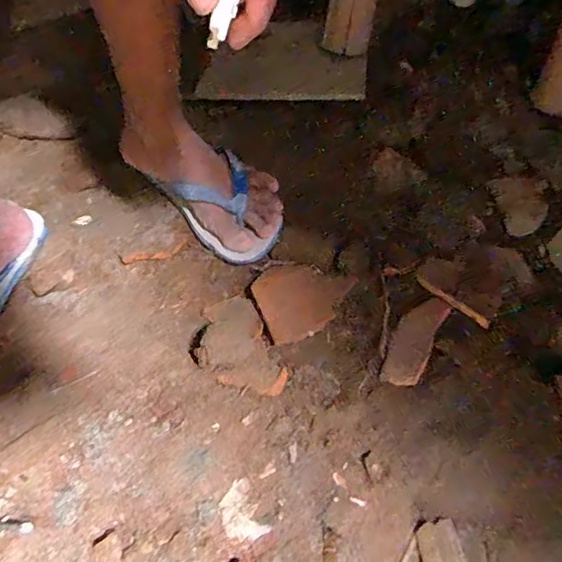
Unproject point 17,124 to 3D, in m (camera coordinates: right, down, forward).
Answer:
(-0.366, -0.217, 0.713)

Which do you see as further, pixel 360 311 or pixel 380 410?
pixel 360 311

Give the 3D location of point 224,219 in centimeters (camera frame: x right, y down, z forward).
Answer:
(-6.3, -6.9, 57.0)

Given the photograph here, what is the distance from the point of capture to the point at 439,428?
1.527 ft

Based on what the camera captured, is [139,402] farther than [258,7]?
Yes

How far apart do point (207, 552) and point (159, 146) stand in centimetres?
40.6

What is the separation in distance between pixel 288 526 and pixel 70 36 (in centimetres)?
66.0

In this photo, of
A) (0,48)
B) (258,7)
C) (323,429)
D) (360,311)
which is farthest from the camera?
(0,48)

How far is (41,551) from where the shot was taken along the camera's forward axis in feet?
1.363

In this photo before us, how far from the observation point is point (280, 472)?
0.448 m

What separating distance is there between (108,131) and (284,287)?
380 millimetres

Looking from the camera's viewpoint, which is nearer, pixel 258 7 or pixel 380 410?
pixel 258 7

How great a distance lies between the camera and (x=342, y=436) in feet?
1.525

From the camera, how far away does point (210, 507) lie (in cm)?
43.2

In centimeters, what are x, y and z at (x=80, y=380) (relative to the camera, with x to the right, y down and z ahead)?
(-19.7, 9.7, 50.2)

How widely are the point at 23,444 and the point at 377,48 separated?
2.166ft

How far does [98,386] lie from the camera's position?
49.7 cm

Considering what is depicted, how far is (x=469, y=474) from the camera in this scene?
0.445 meters

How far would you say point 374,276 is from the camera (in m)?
0.555

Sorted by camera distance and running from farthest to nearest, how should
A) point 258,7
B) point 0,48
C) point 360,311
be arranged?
point 0,48 → point 360,311 → point 258,7

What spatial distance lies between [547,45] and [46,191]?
655 mm

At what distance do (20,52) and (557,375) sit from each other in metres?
0.753

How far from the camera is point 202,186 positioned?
0.570 metres
